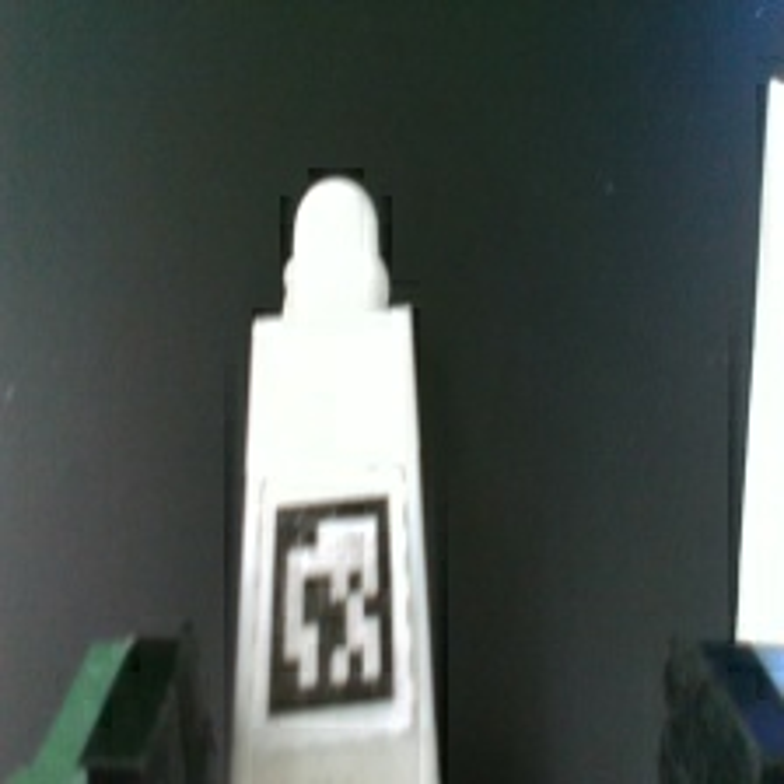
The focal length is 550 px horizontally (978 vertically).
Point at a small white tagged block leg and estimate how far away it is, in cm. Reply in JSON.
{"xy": [337, 680], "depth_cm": 8.6}
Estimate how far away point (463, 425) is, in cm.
13.7
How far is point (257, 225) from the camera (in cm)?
15.5
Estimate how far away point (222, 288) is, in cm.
14.8
